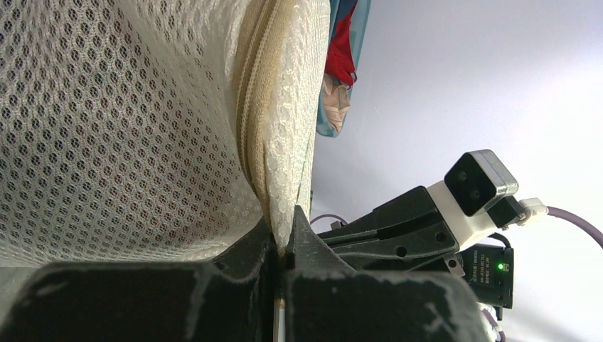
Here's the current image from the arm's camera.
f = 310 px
Input: What's the z-distance of the surface at (419, 285) from the camera? (in cm)
Output: 3.3
Input: How far is the surface at (363, 53) away from the surface at (81, 18)? (in cm)
Output: 66.6
Input: Does the surface at (361, 17) appear closer to the camera than the surface at (81, 18) in this picture?
Output: No.
Input: Straight-line distance, the surface at (419, 285) to the surface at (344, 28)? (in cm)
Output: 65.5
Input: how much farther is the surface at (363, 53) compared to the surface at (344, 28)
(in cm)
Output: 10.0
